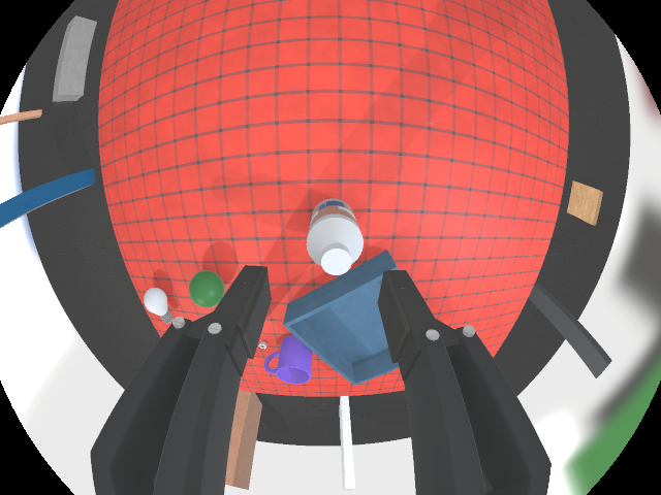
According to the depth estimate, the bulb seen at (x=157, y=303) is 36 cm from the camera.
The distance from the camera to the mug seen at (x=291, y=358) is 39 cm.
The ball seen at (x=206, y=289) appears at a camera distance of 32 cm.
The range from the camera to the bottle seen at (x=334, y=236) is 23 cm.
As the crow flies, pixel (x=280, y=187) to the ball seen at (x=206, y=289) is 21 cm.
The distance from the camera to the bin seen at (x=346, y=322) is 43 cm.
